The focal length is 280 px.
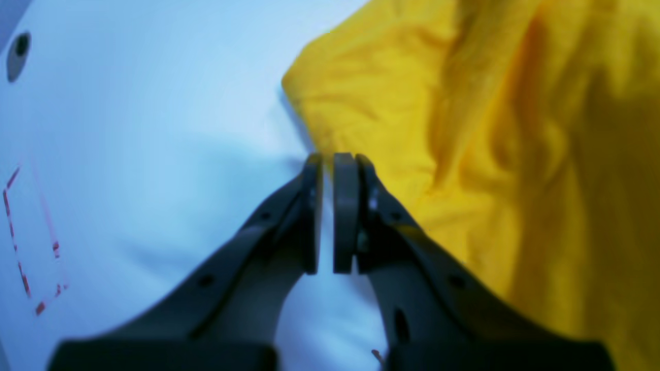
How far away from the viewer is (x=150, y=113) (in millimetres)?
228

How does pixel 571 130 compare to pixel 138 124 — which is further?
pixel 138 124

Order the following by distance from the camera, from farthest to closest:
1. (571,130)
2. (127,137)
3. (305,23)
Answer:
(127,137) > (305,23) > (571,130)

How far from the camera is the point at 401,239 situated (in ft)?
0.247

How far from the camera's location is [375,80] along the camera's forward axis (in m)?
0.138

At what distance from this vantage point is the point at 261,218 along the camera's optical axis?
84mm

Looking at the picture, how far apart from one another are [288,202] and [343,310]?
0.095m

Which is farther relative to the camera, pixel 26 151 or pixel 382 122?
pixel 26 151

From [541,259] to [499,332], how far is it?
9.2 centimetres

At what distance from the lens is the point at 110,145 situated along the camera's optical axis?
0.249 m

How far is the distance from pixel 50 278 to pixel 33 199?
94mm

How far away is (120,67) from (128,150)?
79 mm

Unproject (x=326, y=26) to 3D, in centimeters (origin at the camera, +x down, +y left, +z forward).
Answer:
(-9.6, 0.6, 16.5)

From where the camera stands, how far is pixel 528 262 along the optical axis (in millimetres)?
123

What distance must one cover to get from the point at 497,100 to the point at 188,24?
22.6 centimetres

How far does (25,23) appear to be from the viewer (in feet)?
1.117

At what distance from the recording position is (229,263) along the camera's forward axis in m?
0.065

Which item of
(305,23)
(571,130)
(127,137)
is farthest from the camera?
(127,137)

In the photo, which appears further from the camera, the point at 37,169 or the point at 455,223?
the point at 37,169

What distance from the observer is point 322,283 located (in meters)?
0.162

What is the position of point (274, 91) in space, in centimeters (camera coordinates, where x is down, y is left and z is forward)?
(-6.3, 4.0, 18.0)

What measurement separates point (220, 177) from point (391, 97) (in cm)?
12.7

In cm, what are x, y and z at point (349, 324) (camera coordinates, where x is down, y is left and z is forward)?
(7.6, -0.8, 15.7)
